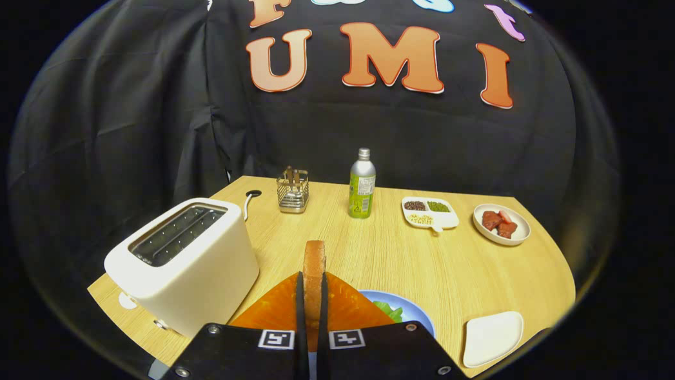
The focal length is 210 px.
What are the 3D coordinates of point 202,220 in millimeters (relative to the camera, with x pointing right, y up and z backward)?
(-183, -50, -243)

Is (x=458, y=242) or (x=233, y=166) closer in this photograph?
(x=458, y=242)

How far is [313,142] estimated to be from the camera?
0.86m

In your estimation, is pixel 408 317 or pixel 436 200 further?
pixel 436 200

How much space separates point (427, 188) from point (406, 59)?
22.70 inches

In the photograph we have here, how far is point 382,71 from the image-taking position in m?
0.63

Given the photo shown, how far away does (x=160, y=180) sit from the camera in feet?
2.17

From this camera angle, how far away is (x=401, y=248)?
0.45 metres

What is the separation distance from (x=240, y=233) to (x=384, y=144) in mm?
660

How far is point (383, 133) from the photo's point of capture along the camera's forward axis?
29.94 inches

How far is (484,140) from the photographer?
2.141 ft

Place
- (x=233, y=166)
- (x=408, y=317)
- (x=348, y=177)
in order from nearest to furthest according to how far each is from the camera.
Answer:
(x=408, y=317) < (x=348, y=177) < (x=233, y=166)

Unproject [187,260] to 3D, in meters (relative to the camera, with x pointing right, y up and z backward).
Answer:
(-0.150, -0.085, -0.164)

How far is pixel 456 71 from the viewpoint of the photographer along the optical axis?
1.817ft

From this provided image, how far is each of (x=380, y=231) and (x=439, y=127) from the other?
0.50 meters

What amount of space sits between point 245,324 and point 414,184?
83.5cm

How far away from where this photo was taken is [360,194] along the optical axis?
53.9 centimetres

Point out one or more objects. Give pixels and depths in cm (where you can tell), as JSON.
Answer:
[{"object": "orange sheet", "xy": [276, 310], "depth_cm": 8.8}, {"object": "blue plate", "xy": [418, 316], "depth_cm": 23.9}, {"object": "green bottle", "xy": [361, 182], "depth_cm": 52.3}, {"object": "white rectangular tray", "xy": [493, 338]}, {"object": "wooden table", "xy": [410, 263], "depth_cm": 40.2}, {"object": "white toaster", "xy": [185, 265], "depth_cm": 15.9}]
